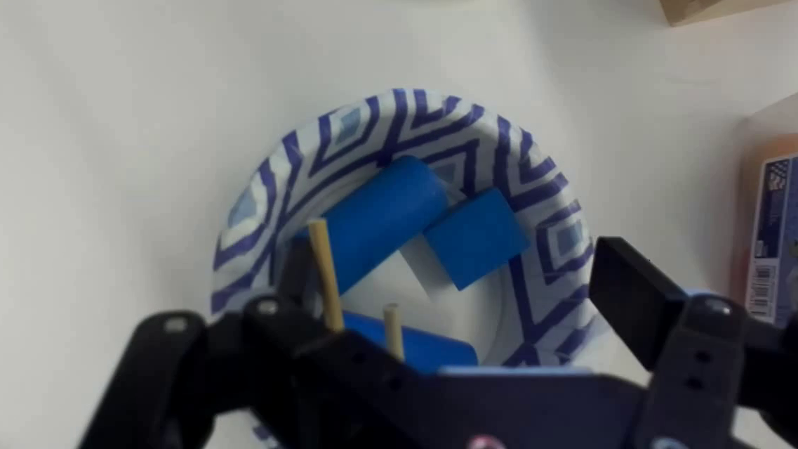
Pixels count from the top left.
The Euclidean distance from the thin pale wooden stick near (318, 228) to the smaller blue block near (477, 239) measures 85 millimeters.
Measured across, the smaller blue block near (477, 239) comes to 37 millimeters.
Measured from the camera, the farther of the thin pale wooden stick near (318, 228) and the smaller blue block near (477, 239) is the smaller blue block.
